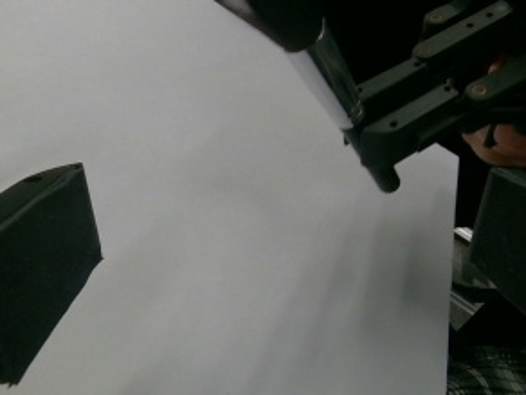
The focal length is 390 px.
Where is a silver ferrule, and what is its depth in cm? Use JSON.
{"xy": [319, 64], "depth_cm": 11.2}
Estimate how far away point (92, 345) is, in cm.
17.0
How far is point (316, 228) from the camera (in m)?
0.285
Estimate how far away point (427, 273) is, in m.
0.307
